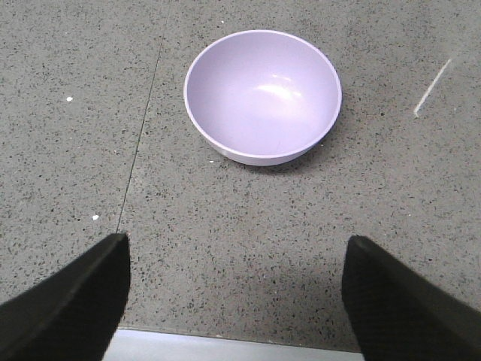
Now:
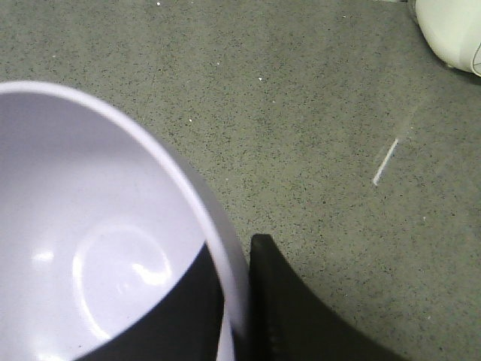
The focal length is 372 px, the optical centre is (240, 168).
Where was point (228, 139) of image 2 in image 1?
hidden
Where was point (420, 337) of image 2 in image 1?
out of view
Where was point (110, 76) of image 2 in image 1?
out of view
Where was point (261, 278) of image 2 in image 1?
on the gripper
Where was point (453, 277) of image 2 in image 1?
out of view
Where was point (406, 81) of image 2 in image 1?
out of view
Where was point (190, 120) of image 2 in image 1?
[222, 21]
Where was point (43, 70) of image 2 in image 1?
out of view
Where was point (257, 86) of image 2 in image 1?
out of view
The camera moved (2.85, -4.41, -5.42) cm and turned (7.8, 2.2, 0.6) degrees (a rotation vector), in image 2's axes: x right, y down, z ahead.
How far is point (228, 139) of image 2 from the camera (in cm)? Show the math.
Match in image 1: hidden, so can't triangulate
Depth ≈ 47.9 cm
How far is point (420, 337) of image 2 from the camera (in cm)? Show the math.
Match in image 1: out of view, so can't triangulate
Depth ≈ 35.8 cm
